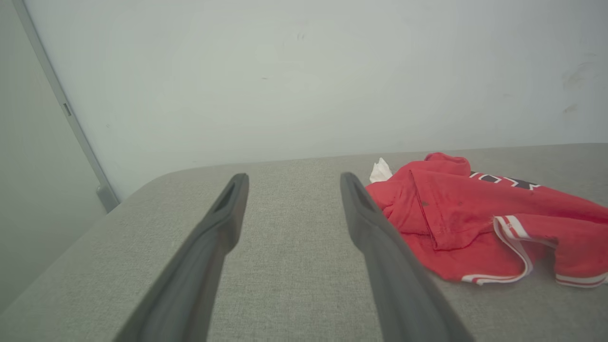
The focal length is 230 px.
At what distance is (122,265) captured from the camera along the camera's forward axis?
287 mm

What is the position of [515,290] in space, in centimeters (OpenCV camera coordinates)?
(20.0, 11.9, 20.6)

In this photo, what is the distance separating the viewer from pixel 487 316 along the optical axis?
0.630ft

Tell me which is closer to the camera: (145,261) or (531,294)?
(531,294)

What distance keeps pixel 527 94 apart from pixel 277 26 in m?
0.706

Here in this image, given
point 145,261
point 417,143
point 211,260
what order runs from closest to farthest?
point 211,260 → point 145,261 → point 417,143

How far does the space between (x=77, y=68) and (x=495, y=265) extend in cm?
100.9

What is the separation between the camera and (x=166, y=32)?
1.934ft

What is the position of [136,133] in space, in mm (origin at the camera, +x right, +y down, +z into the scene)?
(-523, -95, 720)

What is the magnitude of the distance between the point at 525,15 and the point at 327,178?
2.135 ft

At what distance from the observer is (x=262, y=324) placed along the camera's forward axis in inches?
8.21

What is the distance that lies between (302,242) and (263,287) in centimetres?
6.8

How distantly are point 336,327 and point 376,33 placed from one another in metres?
0.618

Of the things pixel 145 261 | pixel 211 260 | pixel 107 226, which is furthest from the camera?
pixel 107 226

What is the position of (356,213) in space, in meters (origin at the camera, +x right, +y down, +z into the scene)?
(0.019, 0.017, 0.082)

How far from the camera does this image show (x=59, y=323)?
0.741ft

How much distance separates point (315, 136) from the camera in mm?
695

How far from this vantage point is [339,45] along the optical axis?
0.587 m

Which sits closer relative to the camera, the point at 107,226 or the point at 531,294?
the point at 531,294

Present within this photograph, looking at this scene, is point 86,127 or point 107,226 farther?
point 86,127

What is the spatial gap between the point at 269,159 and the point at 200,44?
1.199 ft

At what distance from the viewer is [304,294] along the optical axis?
0.746 ft

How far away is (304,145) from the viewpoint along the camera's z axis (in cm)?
71.1
